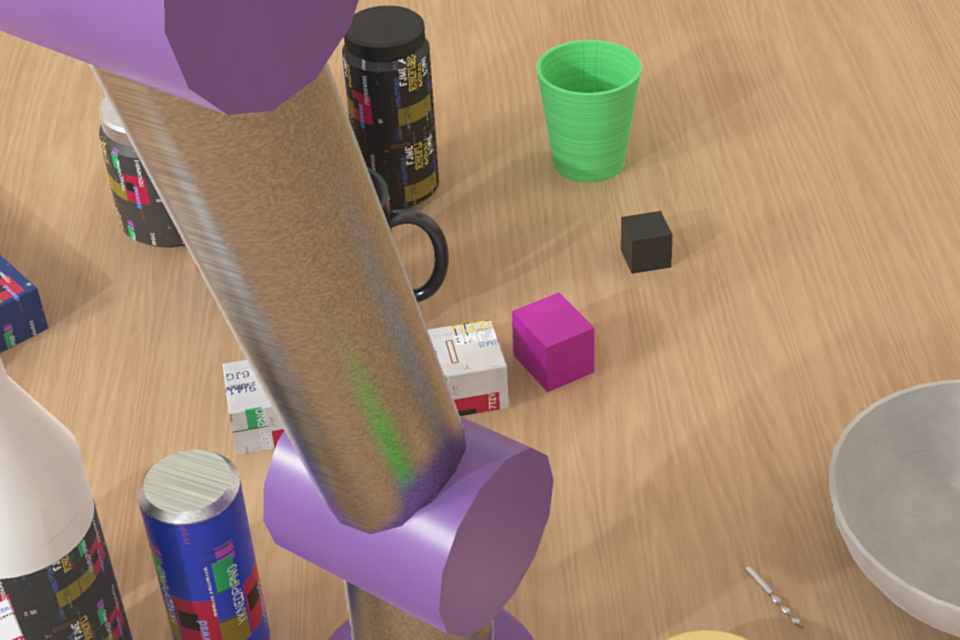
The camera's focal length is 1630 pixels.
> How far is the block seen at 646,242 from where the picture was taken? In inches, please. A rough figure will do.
approximately 45 in
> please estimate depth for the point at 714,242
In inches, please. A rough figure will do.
approximately 47 in
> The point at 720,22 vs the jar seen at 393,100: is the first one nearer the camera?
no
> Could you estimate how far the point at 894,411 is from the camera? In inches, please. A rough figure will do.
approximately 38 in
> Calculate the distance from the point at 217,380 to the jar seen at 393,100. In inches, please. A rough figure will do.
approximately 9 in
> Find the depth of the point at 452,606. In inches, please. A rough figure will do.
approximately 29 in
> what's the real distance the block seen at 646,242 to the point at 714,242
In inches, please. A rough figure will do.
approximately 3 in
